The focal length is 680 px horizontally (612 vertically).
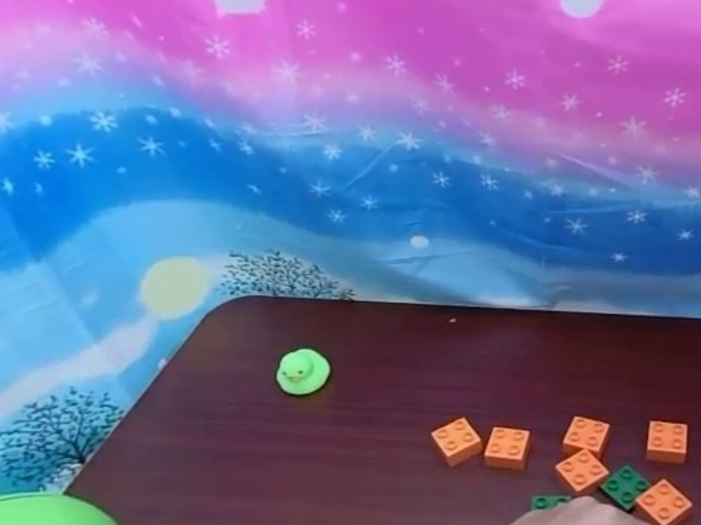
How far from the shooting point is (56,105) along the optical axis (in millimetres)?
662

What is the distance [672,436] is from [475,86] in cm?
34.8

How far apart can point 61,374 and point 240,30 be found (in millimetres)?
357

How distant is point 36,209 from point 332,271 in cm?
25.2

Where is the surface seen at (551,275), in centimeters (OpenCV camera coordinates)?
(18.4, 1.2, 62.8)

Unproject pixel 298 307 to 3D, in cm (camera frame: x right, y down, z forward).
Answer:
(-5.4, 5.6, 81.6)

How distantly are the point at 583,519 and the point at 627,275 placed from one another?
0.942 ft

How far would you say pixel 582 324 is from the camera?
0.683 meters

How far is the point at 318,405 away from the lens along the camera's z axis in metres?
0.665

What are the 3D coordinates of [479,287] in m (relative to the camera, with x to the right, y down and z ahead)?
(0.126, 0.027, 0.693)

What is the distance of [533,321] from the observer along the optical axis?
0.704 m

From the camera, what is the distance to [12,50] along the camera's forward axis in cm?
62.4

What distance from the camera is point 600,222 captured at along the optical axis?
553 millimetres

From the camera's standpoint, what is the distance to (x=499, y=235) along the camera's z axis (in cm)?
62.5

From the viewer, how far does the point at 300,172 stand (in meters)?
0.630

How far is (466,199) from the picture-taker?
0.625m

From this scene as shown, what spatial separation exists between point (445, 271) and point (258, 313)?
9.13 inches
